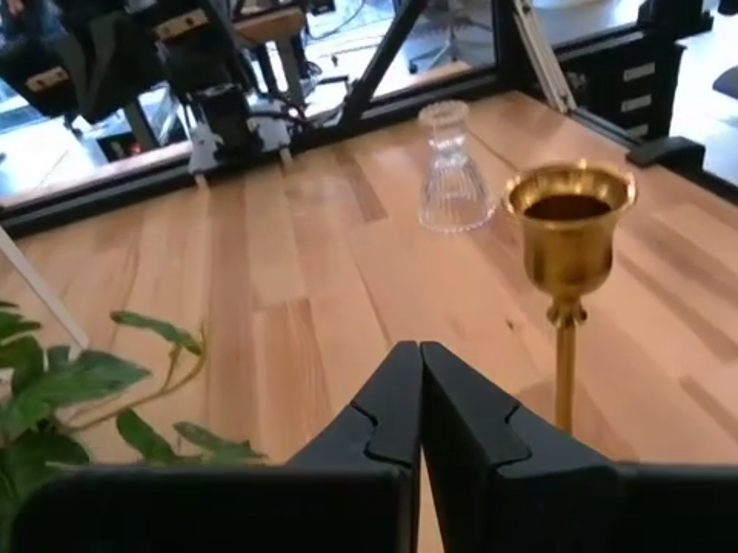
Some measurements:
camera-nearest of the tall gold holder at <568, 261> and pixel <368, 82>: tall gold holder at <568, 261>
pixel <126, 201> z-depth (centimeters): 65.8
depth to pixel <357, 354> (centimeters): 34.2
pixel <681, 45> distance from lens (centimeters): 69.3
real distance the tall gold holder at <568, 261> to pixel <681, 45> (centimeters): 75.4
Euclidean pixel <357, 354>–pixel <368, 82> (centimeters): 43.7
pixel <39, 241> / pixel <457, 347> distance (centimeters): 57.3
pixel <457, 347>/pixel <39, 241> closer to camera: pixel <457, 347>
